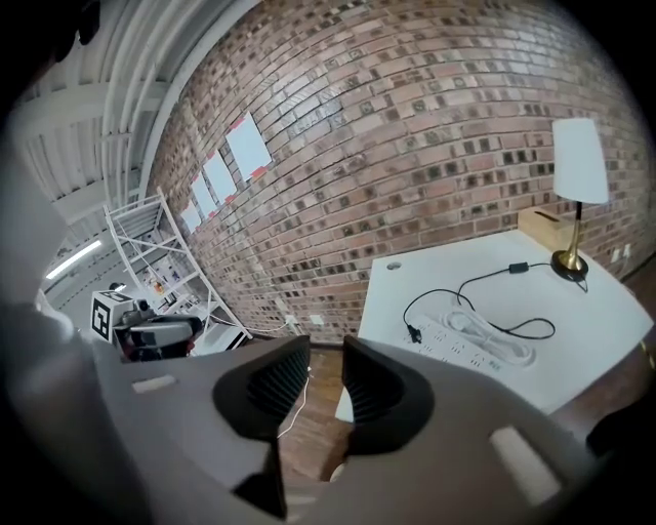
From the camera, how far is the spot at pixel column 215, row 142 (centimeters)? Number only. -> 65.4
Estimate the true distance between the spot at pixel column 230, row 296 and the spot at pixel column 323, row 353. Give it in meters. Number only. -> 1.067
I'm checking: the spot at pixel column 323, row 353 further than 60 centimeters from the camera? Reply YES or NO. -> YES
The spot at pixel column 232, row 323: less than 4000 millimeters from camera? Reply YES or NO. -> YES
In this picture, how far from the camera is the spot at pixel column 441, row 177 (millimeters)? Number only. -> 445
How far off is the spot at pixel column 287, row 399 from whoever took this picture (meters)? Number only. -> 0.075
